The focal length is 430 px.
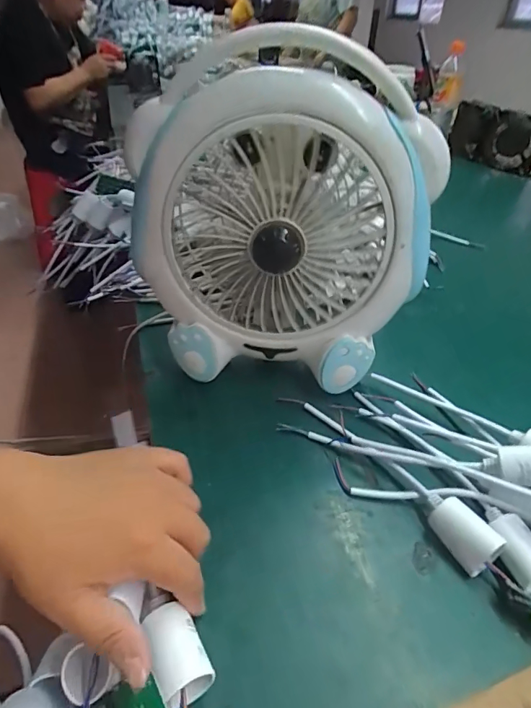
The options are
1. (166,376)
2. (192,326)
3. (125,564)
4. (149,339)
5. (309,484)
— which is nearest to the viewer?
(125,564)

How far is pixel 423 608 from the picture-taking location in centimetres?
27.8

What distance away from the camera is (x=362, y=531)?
31.5cm

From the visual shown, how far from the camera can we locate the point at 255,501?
33.2 centimetres

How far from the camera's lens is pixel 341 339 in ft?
1.271

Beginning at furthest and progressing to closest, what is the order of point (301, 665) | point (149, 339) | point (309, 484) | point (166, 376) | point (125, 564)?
point (149, 339) → point (166, 376) → point (309, 484) → point (301, 665) → point (125, 564)

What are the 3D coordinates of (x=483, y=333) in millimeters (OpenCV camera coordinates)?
(266, -25, 529)

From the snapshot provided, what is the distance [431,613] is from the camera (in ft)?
0.904

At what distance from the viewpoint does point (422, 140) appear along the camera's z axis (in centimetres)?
31.7

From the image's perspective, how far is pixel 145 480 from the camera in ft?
0.848

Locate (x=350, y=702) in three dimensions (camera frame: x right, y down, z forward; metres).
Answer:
(0.047, 0.190, 0.237)

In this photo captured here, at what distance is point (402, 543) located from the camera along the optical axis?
309 mm

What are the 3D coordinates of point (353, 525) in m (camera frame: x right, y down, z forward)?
(0.064, 0.126, 0.319)

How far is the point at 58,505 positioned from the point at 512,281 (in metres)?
0.632

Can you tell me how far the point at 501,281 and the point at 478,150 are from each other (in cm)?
57.7

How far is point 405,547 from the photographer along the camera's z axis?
0.307 metres

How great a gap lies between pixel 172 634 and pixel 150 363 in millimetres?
262

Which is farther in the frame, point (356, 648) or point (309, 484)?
point (309, 484)

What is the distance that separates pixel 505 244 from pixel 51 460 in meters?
0.746

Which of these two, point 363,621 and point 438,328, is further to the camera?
point 438,328

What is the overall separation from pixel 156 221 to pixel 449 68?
3.103 ft

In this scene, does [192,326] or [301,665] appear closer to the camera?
[301,665]

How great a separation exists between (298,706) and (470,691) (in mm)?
97
